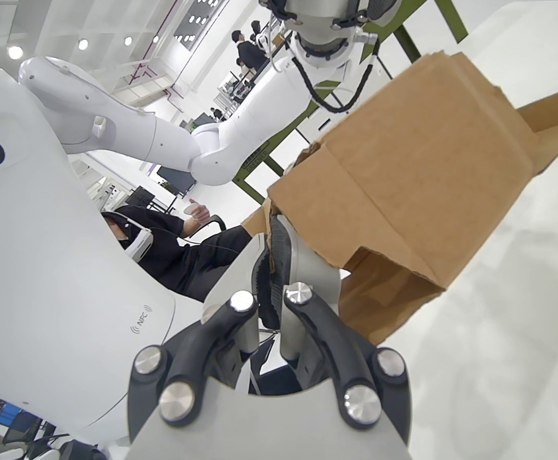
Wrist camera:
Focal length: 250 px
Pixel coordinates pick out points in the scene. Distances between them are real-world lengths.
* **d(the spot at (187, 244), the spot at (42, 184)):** 976 mm
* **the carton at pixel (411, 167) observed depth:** 106 mm
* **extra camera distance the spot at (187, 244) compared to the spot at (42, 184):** 944 mm
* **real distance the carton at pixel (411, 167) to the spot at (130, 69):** 7700 mm
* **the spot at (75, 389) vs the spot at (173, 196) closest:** The spot at (75, 389)
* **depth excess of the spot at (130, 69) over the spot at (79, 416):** 5447 mm
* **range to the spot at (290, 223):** 104 mm
